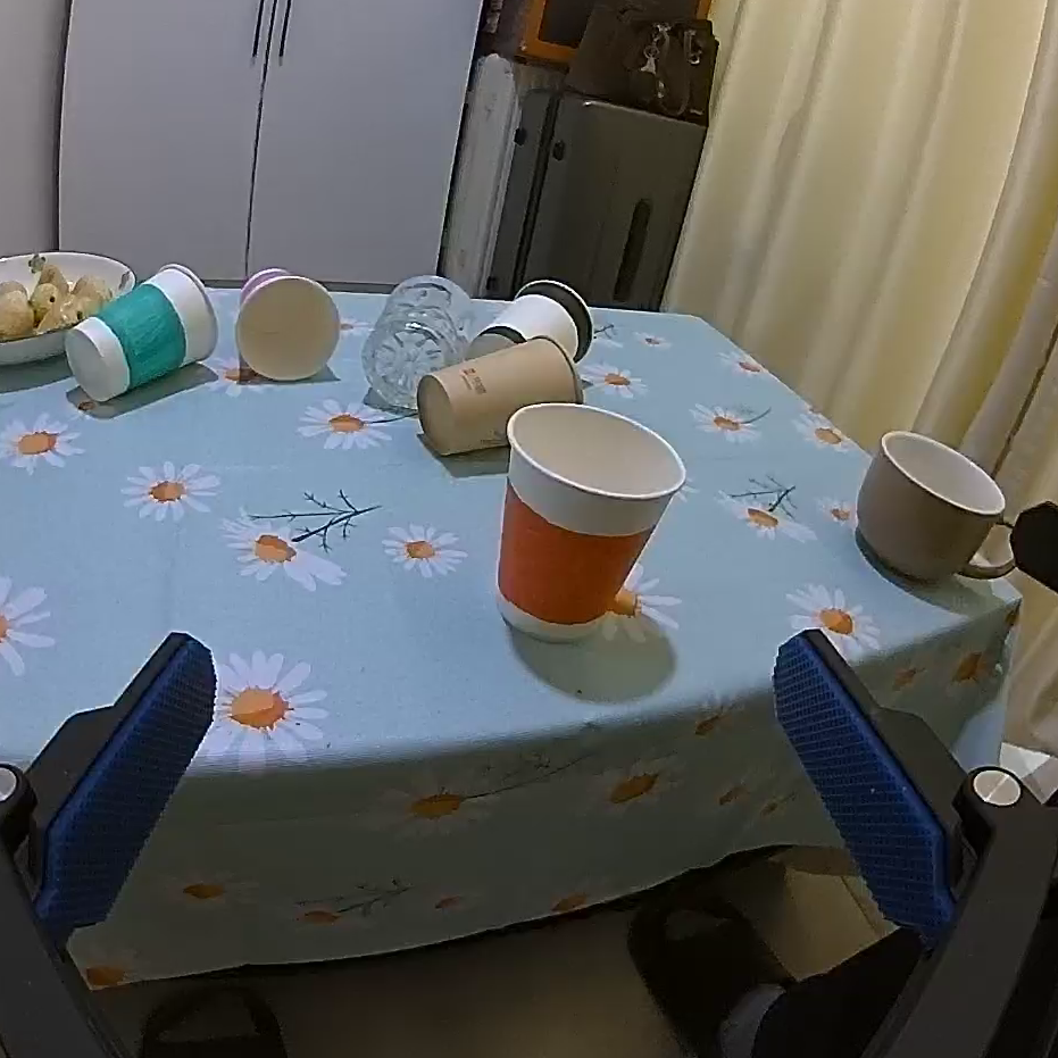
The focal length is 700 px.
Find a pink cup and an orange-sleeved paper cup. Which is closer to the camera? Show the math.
Pink cup: at (289, 325), depth ≈ 47.4 cm
Orange-sleeved paper cup: at (579, 524), depth ≈ 27.6 cm
Comparison: 27.6 < 47.4
Closer: orange-sleeved paper cup
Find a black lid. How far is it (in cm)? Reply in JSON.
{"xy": [574, 307], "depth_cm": 54.6}
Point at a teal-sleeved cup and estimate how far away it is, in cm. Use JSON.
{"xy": [141, 348], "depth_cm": 41.1}
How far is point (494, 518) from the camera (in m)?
0.39
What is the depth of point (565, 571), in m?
0.29
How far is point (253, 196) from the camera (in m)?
1.58
